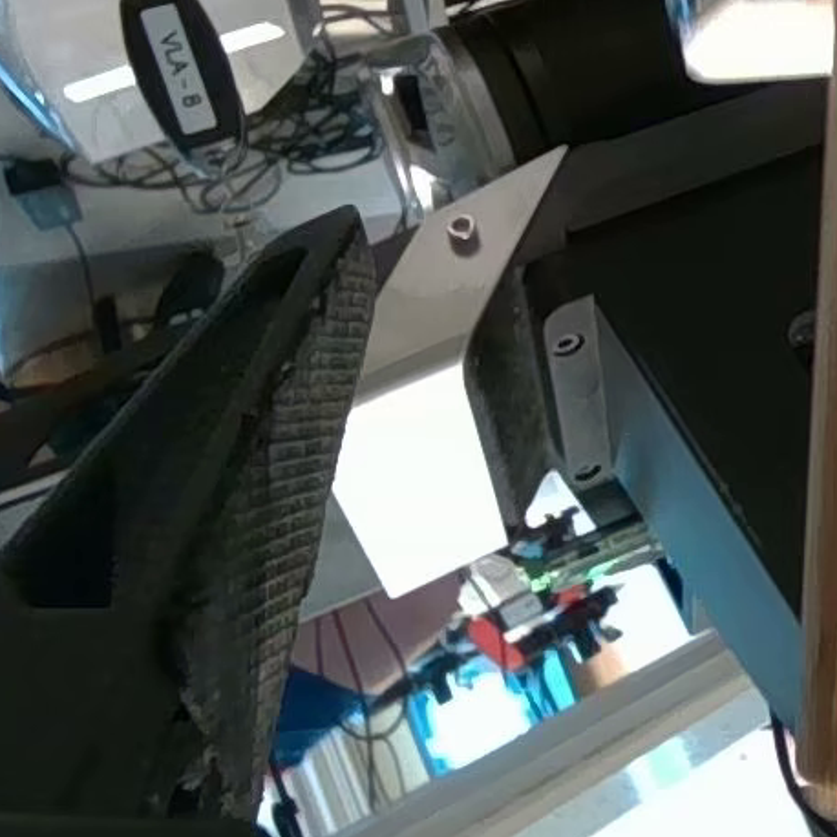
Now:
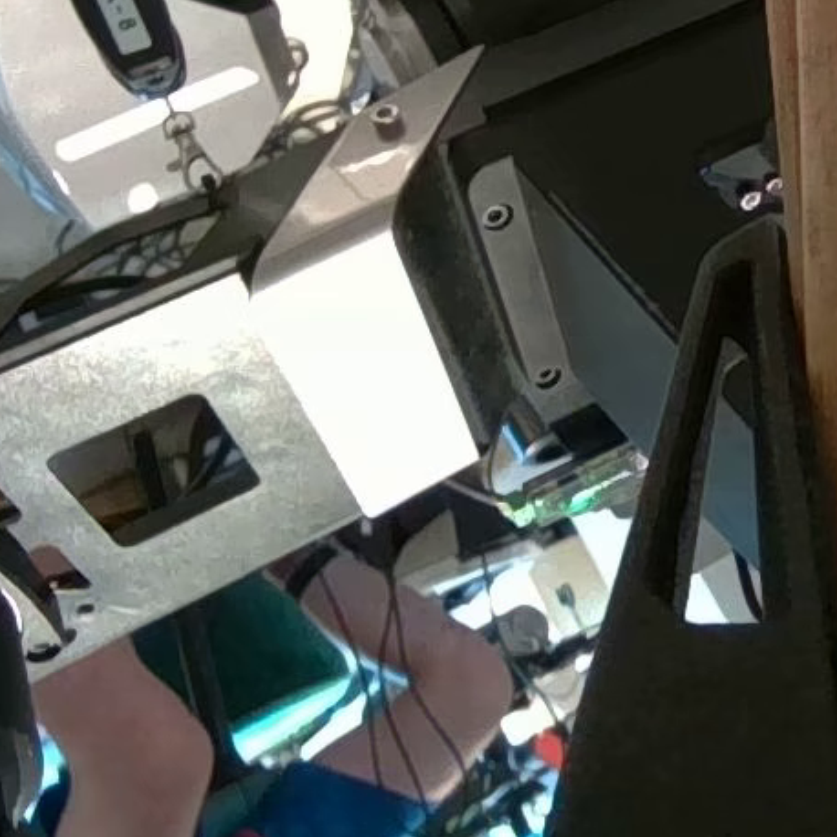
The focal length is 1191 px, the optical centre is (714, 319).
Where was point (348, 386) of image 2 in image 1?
[393, 495]
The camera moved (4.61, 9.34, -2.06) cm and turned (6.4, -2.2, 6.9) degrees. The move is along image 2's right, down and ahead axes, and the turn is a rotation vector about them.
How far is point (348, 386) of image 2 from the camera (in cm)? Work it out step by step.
Same point in image 1: (393, 495)
Lens distortion: small
Corrected for the turn = (393, 495) rotated by (-6.4, 2.2, -6.9) degrees = (466, 667)
Shift in y = 667 - 386 = 281 px
Pixels from centre = 667 - 319 = 348 px
Depth = (focal length * move down - pixels from centre * move ahead) / shift = (1191 * 9.34 - 348 * (-2.06)) / 281 = (11123.94 - (-716.88)) / 281 = 11840.82 / 281 = 42.1 cm
